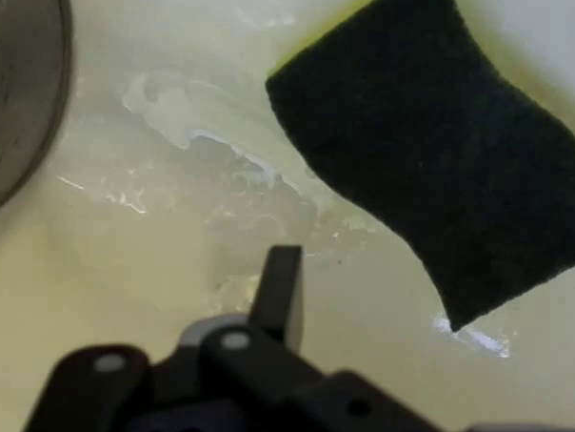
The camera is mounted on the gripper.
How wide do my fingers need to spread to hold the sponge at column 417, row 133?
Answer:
About 0.065 meters.
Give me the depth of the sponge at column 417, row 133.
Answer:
The sponge at column 417, row 133 sits about 0.234 meters away.
